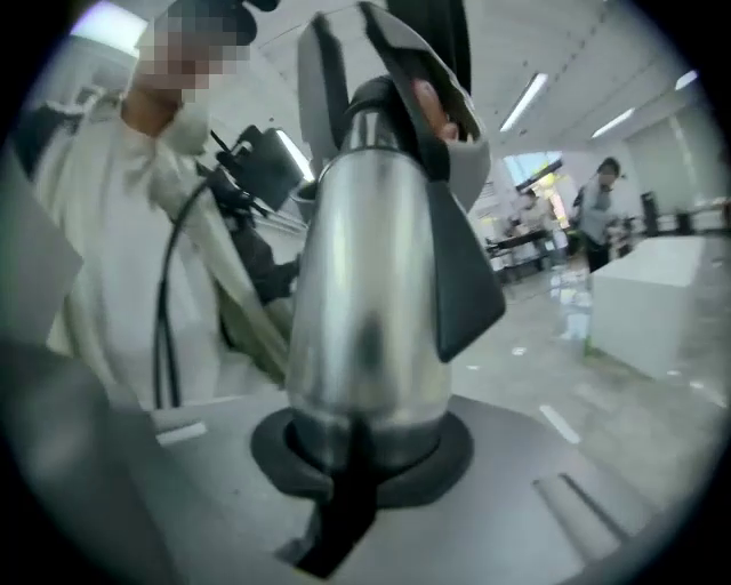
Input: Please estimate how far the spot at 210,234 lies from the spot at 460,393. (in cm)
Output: roughly 148cm
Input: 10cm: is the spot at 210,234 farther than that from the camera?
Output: yes
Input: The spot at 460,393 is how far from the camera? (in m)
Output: roughly 1.04m
